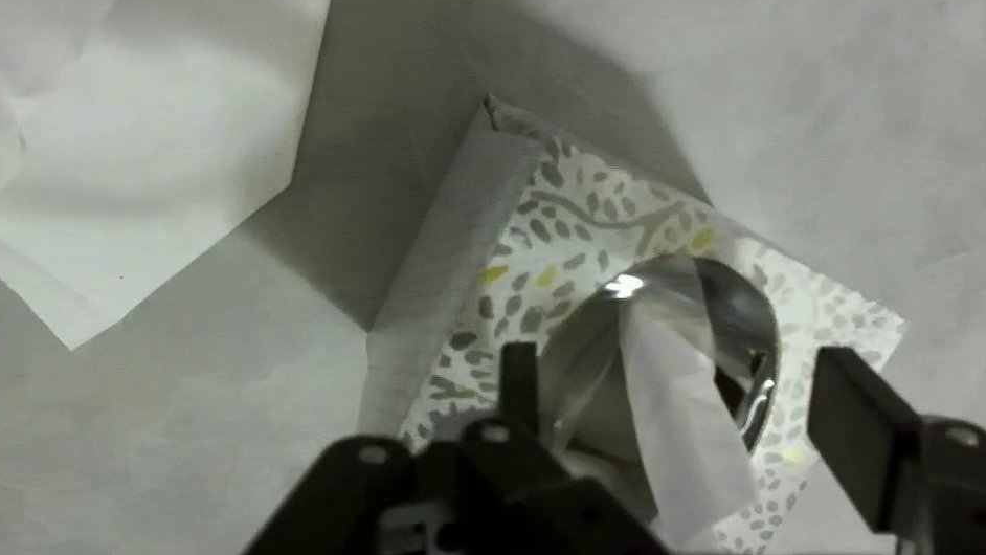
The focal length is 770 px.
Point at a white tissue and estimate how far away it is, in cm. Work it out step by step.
Position in the image: (694, 456)
Edges: (637, 432), (726, 411)
Span in the image = √((726 - 637)² + (432 - 411)²) = 91 px
Physical span ≈ 2.0 cm
Distance from the camera = focal length · physical span / span in the image = 770 · 2.0 / 91 = 16.9 cm
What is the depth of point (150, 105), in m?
0.262
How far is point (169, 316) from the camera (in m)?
0.301
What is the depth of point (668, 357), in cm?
17.6
